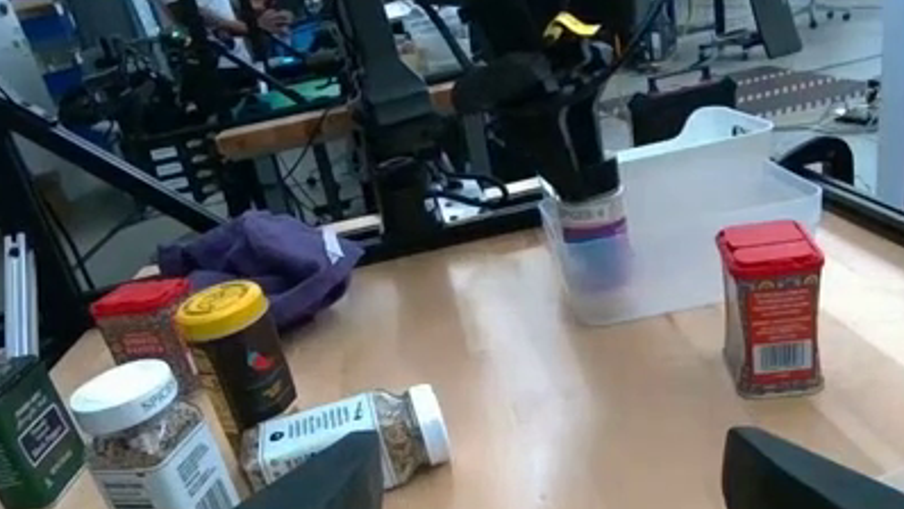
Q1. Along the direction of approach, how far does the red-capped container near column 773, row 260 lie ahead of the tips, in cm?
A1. 28cm

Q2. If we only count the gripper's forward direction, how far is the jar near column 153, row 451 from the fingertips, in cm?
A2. 20cm

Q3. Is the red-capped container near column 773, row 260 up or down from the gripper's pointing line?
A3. down

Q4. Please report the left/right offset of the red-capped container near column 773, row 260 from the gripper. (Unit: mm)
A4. right by 140mm

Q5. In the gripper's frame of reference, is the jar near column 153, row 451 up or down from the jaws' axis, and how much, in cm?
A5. down by 11cm

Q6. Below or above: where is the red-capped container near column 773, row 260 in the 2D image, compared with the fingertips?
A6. above

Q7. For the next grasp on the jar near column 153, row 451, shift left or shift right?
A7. left

